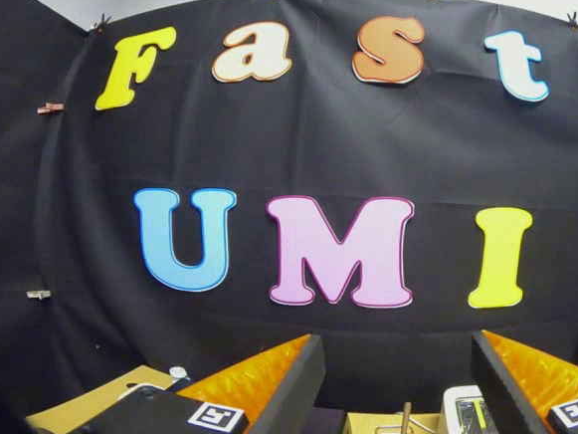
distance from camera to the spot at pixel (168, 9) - 93 centimetres
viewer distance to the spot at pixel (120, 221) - 96 centimetres
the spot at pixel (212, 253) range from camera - 89 centimetres
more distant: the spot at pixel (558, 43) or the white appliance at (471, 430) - The spot at pixel (558, 43)
